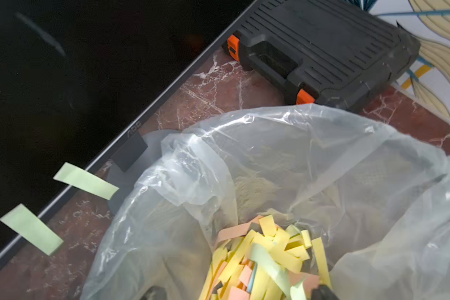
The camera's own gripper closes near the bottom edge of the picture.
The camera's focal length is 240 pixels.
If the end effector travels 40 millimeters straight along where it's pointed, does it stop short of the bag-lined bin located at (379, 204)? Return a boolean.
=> True
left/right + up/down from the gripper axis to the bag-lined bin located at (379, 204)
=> 115 millimeters to the right and 32 millimeters down.
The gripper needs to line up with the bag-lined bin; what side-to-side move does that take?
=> 115 millimeters to the right.
